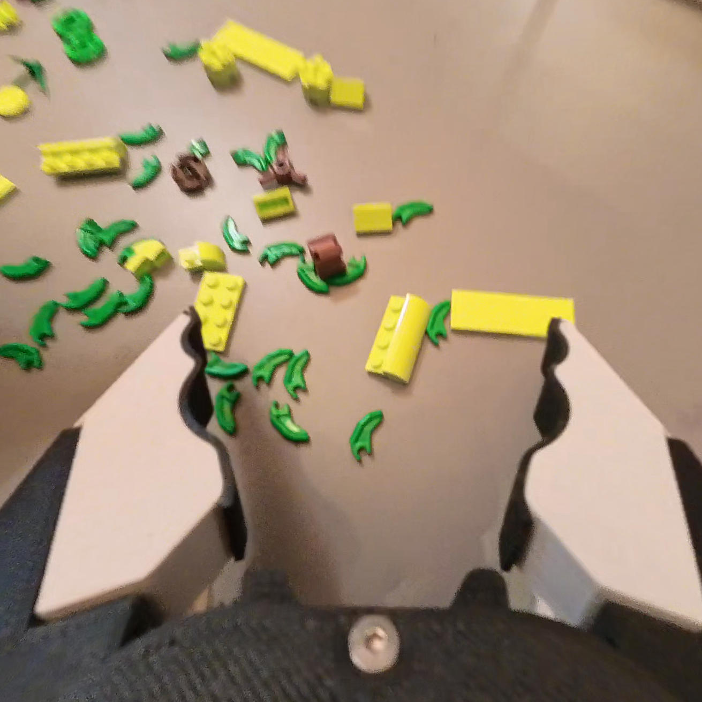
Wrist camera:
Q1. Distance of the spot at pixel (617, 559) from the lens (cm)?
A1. 6.0 cm

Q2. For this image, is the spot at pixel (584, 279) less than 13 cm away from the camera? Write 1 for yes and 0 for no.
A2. 0

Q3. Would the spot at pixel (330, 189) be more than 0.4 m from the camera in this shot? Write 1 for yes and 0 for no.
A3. 0

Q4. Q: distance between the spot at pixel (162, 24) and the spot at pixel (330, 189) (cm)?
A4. 14.2 cm

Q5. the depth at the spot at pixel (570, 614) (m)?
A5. 0.065 m

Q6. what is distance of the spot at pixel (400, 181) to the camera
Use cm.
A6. 19.4 cm

